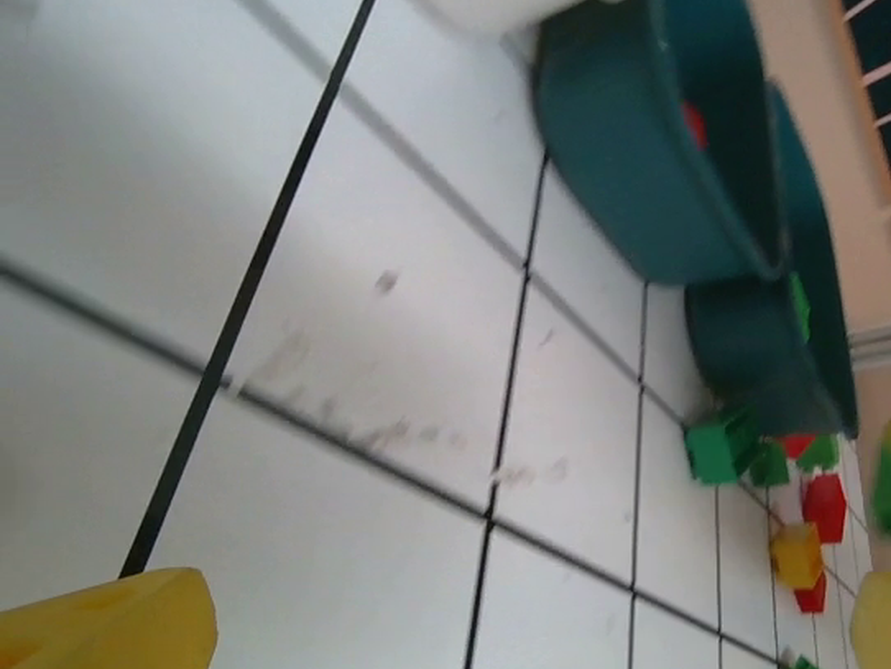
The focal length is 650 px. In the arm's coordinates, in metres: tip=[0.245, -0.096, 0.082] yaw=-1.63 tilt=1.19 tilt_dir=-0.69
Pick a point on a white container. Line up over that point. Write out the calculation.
White container: at (495, 0)
Spot straight below the gripper: (229, 608)
Gap right in the picture ≈ 0.043 m
Gap up in the picture ≈ 0.199 m
Picture right, in the arm's axes = (cos(yaw), sin(yaw)) = (cos(-1.63), sin(-1.63)) = (-0.059, -0.998)
Picture up, in the arm's axes = (-sin(yaw), cos(yaw)) = (0.998, -0.059)
Move = gap right · picture right + gap up · picture up = 0.043 · (-0.059, -0.998) + 0.199 · (0.998, -0.059) = (0.196, -0.055) m
Target = tip + move = (0.245, -0.096) + (0.196, -0.055) = (0.441, -0.151) m
Distance to move = √(0.196² + (-0.055)²) = 0.204 m
Already lined up (within 0.02 m)? 0.204 ≥ 0.02, so no
